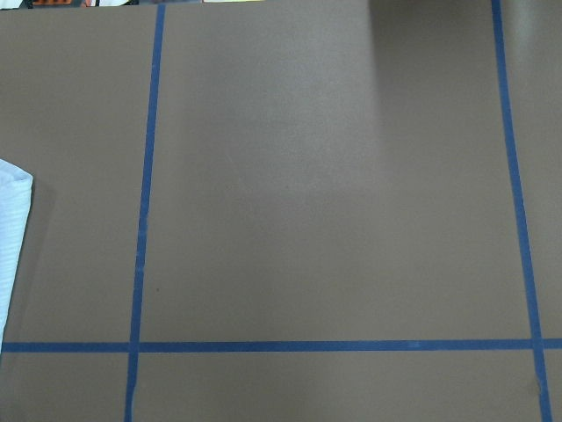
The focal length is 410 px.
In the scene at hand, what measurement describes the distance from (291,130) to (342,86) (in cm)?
7.8

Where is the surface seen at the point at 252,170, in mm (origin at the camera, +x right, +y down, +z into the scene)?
(-33, -44, 447)

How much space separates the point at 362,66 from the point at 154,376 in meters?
0.403

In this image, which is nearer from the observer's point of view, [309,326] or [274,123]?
[309,326]

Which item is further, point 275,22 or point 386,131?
point 275,22

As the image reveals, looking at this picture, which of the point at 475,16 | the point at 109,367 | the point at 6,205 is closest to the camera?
the point at 109,367

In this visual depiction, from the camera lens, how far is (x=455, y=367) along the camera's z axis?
395 millimetres

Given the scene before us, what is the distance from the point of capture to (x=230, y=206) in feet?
1.441

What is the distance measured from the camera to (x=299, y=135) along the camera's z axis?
454mm

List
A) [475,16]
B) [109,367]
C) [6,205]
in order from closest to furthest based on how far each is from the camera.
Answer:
[109,367] → [6,205] → [475,16]

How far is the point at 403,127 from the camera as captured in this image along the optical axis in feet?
1.481

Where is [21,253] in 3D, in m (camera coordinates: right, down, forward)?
(-0.281, 0.047, 0.437)

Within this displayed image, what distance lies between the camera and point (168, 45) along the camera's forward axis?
485mm

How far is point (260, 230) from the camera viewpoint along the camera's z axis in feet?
1.418

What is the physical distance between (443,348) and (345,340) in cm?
9.5

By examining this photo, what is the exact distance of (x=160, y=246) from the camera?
1.418 feet

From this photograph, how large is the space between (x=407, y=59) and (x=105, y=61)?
355 mm

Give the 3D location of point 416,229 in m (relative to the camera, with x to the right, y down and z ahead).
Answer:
(0.141, 0.020, 0.426)

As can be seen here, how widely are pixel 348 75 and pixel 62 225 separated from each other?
36.0cm

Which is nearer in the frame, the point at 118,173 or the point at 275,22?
the point at 118,173

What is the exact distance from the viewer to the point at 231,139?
0.456 meters

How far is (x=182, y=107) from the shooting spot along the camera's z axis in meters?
0.467

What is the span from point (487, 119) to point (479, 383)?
277 millimetres
